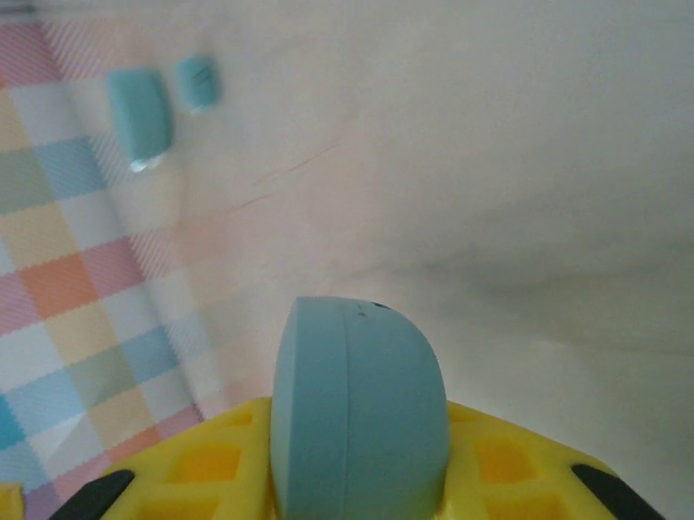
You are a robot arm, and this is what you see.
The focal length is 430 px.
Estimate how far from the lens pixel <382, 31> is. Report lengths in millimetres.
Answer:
It's 95 millimetres away.
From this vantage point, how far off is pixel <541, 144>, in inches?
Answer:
Approximately 2.9 inches.
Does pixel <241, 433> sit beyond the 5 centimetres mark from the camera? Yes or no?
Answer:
yes
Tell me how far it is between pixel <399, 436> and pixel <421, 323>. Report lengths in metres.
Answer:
They're about 0.063 metres apart.
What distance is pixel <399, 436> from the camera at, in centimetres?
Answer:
Around 6.2 centimetres.
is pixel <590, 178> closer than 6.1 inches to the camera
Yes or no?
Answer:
yes
